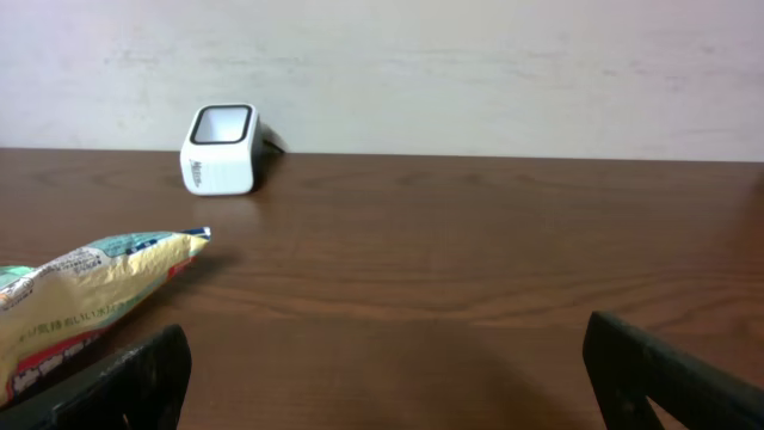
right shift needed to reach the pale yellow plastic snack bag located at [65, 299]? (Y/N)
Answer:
N.
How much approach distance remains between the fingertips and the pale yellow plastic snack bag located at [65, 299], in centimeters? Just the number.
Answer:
12.9
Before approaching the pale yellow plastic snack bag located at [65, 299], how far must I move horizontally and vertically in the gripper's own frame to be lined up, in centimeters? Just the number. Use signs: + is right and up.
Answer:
(-20.4, -8.2)
